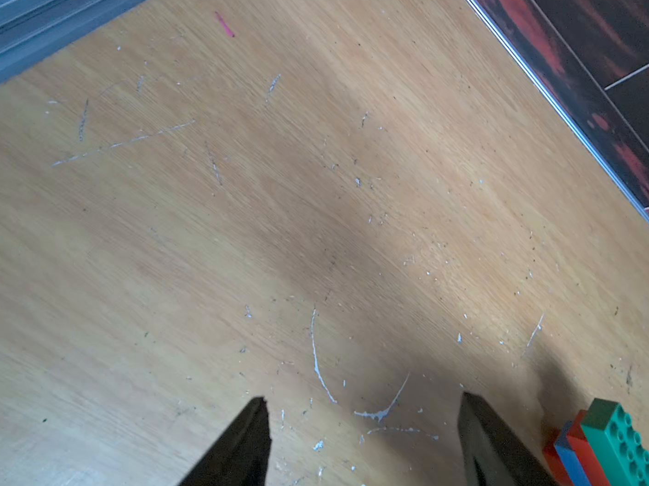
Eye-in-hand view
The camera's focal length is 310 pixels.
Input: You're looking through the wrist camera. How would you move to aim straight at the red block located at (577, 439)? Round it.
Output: About 7 inches to the right and 7 inches down.
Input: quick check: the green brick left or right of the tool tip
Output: I'd say right.
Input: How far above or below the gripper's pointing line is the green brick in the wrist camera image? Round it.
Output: Jog 6 inches down.
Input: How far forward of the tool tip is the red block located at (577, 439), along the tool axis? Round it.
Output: 4 inches from the fingertips.
